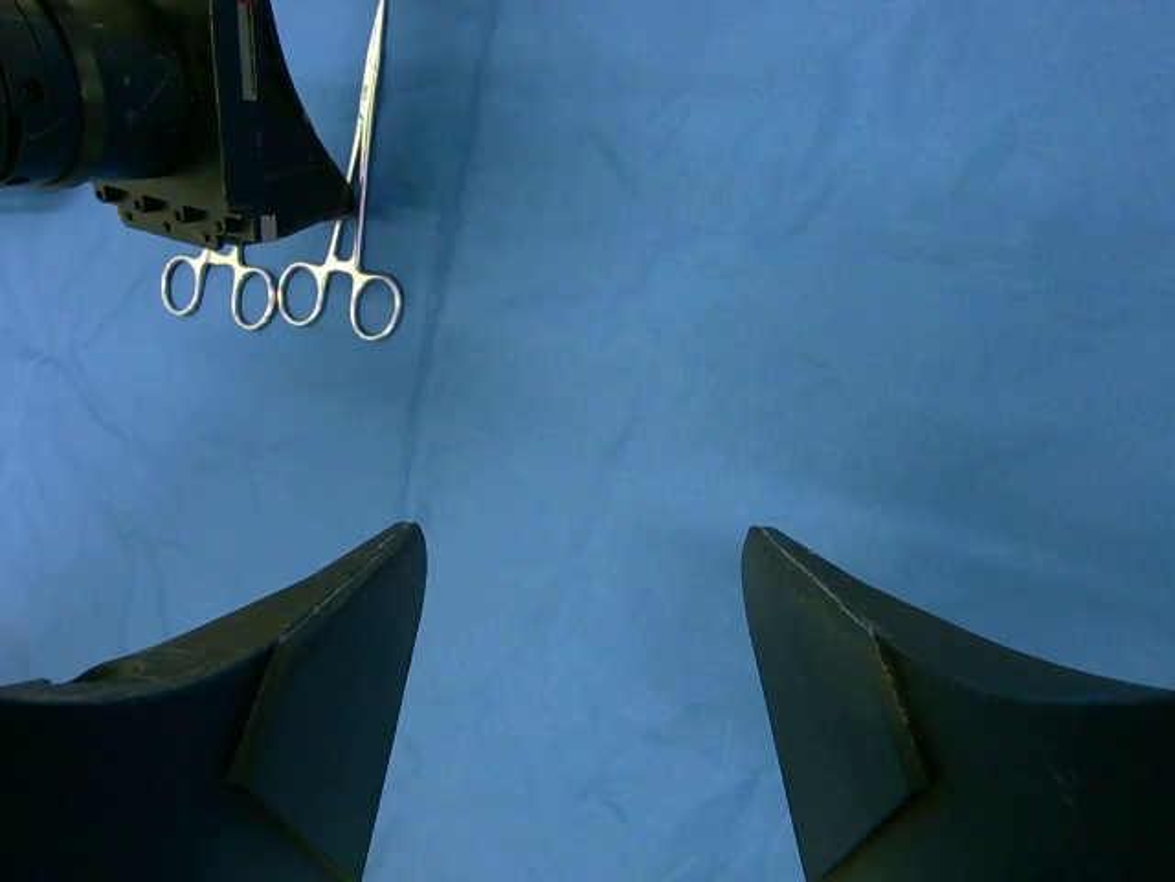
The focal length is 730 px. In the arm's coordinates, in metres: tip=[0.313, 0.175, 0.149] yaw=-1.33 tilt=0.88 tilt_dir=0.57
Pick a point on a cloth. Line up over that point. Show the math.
Cloth: pixel (814, 271)
Going straight down, the gripper lands at: (710, 469)
Error right in the image ~ 0.037 m
Error up in the image ~ 0.075 m
Image right, in the arm's axes = (cos(yaw), sin(yaw)) = (cos(-1.33), sin(-1.33)) = (0.238, -0.971)
Image up, in the arm's axes = (-sin(yaw), cos(yaw)) = (0.971, 0.238)
Move = error right * image right + error up * image up = 0.037 * (0.238, -0.971) + 0.075 * (0.971, 0.238) = (0.082, -0.018) m
Goal = tip + move = (0.313, 0.175) + (0.082, -0.018) = (0.395, 0.157) m
Length of the move = sqrt(0.082**2 + (-0.018)**2) = 0.084 m
Lined up already (within 0.02 m)? 0.084 >= 0.02, so no
